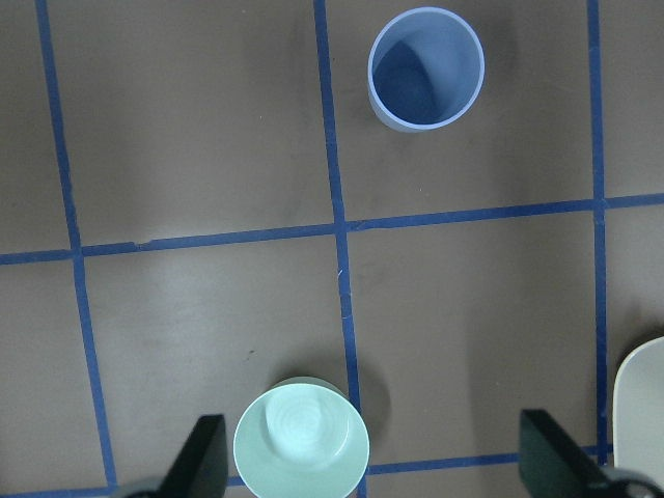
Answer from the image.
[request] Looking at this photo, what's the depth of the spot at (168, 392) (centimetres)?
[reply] approximately 46.4 centimetres
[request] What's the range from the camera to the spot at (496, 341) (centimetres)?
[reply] approximately 45.6 centimetres
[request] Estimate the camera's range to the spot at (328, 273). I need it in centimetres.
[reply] approximately 44.8 centimetres
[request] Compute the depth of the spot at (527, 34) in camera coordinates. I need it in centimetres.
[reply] approximately 42.1 centimetres
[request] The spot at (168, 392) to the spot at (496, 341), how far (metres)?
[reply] approximately 0.316 metres
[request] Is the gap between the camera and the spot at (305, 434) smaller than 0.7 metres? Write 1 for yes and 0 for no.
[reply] 1
